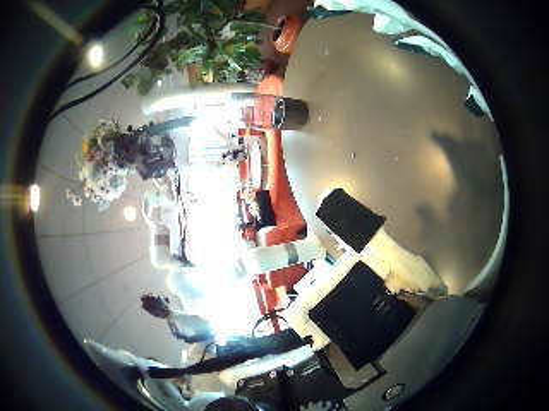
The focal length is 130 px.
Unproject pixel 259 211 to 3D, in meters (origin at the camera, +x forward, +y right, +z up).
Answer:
(1.191, -0.100, -0.084)

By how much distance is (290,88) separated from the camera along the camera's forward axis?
431 mm

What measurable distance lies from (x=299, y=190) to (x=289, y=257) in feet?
0.87

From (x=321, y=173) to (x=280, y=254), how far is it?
1.034 ft

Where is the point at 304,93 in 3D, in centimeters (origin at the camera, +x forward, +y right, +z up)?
(36.2, 11.9, 38.6)

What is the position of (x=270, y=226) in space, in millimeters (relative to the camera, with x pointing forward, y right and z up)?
(1182, -5, -226)

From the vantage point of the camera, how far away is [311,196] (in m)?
0.44

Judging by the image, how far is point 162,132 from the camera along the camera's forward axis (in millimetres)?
309

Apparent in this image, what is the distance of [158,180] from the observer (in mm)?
412

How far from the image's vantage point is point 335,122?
28.0cm

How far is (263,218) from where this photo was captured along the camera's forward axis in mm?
1176

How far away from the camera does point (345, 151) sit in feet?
0.90

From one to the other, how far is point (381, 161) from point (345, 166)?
0.10 meters

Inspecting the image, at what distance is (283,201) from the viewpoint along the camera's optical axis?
1.21 m

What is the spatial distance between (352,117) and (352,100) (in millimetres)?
43

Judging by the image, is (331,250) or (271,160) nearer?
(331,250)

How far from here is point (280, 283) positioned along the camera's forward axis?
1726 mm

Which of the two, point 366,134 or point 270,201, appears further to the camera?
point 270,201

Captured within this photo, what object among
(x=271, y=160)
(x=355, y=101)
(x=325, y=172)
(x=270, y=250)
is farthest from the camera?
(x=271, y=160)

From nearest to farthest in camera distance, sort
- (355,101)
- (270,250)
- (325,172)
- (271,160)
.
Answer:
(355,101) → (325,172) → (270,250) → (271,160)

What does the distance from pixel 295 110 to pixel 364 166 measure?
28.4 centimetres

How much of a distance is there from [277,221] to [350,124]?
111.5 centimetres

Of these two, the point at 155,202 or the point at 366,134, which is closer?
the point at 366,134
